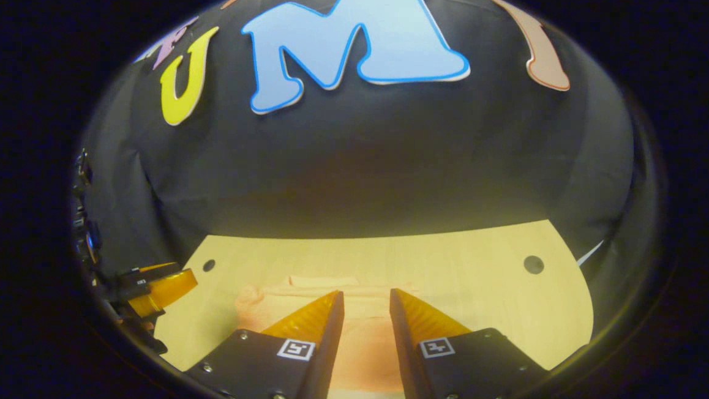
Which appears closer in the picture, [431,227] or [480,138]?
[480,138]

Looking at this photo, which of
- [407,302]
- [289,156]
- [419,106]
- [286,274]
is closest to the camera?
[407,302]

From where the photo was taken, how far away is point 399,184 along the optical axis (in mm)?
368

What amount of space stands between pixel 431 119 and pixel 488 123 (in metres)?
0.104

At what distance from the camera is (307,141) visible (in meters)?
0.333

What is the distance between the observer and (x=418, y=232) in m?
0.454

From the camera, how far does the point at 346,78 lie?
0.822 ft

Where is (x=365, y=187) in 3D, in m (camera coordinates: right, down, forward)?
(0.021, -0.027, 0.385)

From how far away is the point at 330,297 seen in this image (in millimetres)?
128

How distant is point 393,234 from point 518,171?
0.341 metres

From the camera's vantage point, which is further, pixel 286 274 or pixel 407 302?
pixel 286 274

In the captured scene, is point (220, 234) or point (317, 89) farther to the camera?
point (220, 234)

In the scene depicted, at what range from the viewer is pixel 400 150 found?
1.053ft

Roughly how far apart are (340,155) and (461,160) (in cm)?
21.9

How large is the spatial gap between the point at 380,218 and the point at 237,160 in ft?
1.179

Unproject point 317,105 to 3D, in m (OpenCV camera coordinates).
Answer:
(-0.063, -0.175, 0.287)

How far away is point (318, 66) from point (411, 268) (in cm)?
46.4

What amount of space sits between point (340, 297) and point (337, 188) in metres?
0.283

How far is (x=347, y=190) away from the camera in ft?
1.297

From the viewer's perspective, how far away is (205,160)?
397mm

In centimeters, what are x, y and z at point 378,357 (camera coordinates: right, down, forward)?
(3.3, 28.0, 21.2)

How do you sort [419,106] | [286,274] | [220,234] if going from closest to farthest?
[419,106]
[286,274]
[220,234]

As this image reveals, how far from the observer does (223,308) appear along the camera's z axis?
32.9 cm
